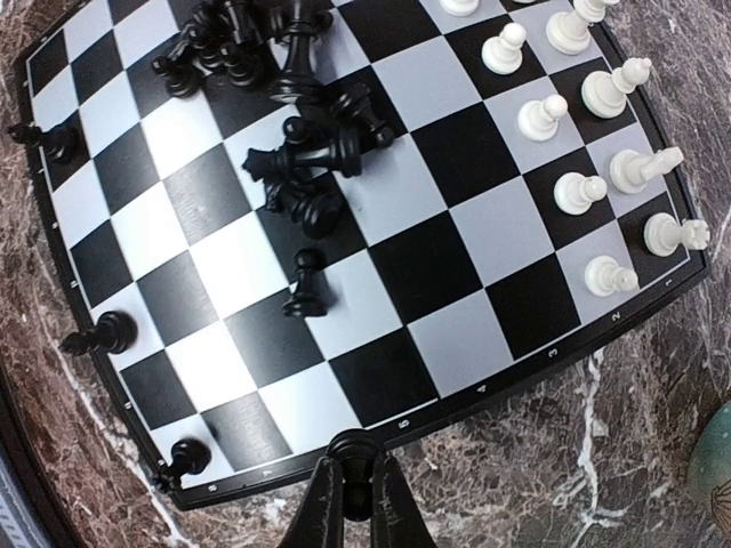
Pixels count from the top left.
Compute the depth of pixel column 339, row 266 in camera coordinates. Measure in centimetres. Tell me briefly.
In this image, the depth of pixel column 339, row 266 is roughly 14.2 centimetres.
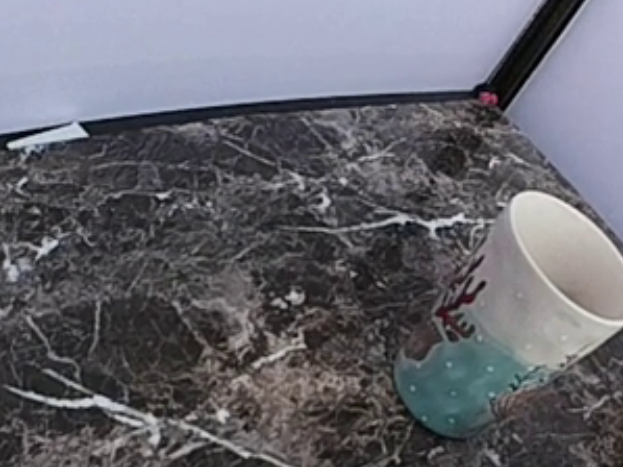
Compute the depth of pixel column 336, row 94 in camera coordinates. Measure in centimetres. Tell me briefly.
In this image, the depth of pixel column 336, row 94 is roughly 70.2 centimetres.
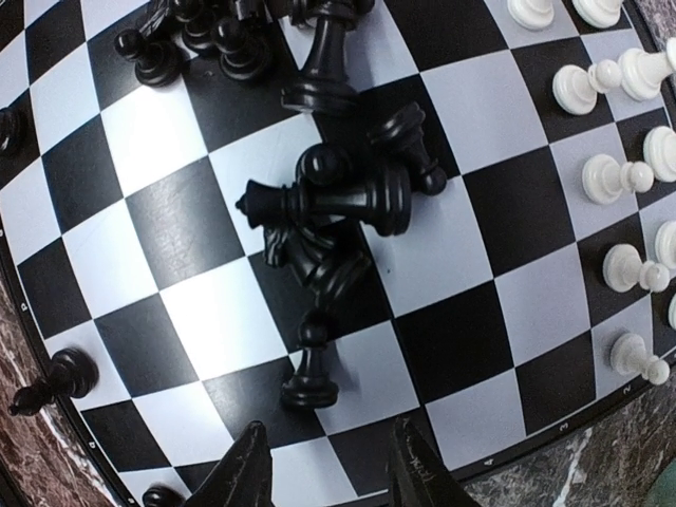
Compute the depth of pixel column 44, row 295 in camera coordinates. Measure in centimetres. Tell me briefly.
In this image, the depth of pixel column 44, row 295 is roughly 10.7 centimetres.
